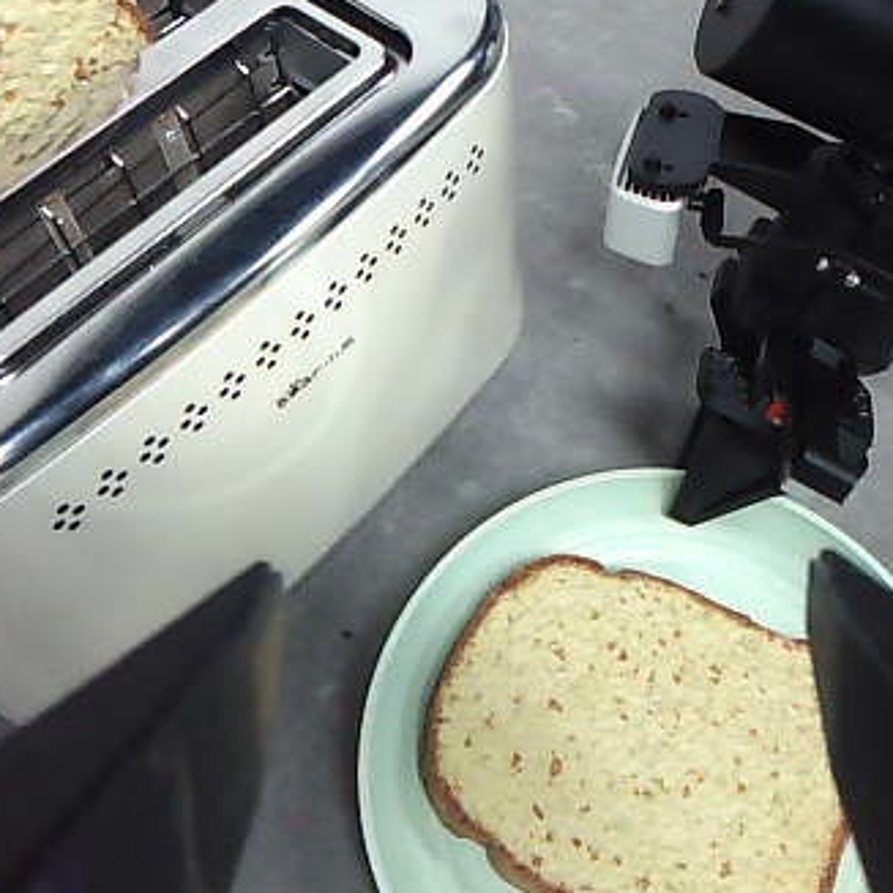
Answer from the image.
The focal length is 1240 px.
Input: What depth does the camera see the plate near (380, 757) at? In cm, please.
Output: Around 42.7 centimeters.
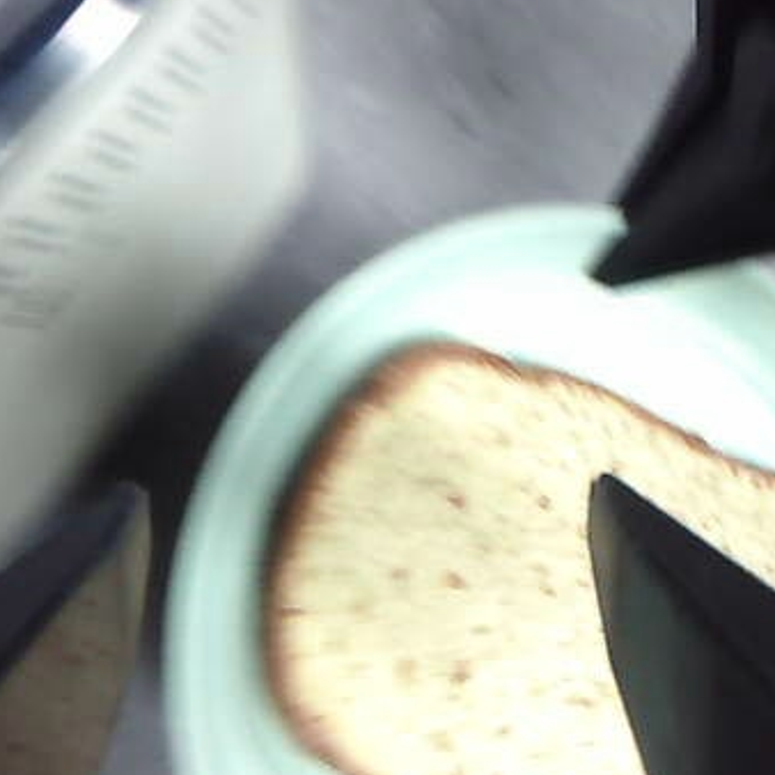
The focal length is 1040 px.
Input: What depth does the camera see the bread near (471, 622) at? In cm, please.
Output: Around 23.8 centimeters.
